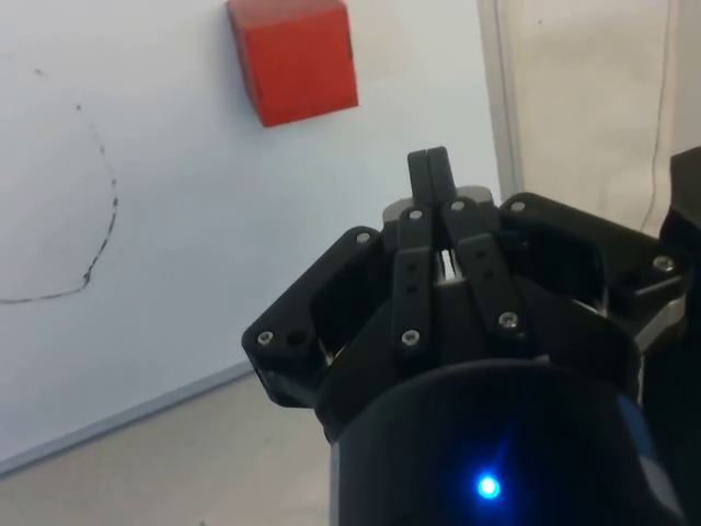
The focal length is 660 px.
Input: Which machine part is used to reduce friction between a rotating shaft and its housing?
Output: A bearing
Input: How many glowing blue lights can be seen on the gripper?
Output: There is one glowing blue light on the gripper.
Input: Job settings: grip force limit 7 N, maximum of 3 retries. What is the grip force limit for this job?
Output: 7 N
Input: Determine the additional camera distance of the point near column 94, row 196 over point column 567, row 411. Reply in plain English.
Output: My estimate is 265mm.
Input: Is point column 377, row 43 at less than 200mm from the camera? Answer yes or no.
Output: No
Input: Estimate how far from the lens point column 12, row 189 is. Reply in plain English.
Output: Approximately 358mm.
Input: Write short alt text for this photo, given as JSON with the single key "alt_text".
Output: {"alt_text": "Black robot gripper above a white board with a red block and a curved dark line"}
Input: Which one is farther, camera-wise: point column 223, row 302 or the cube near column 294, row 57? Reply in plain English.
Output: Point column 223, row 302.
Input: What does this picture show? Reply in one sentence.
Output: A black robotic gripper with its fingers together is held over a white board that has a red block and a broken, curved dark line on it.
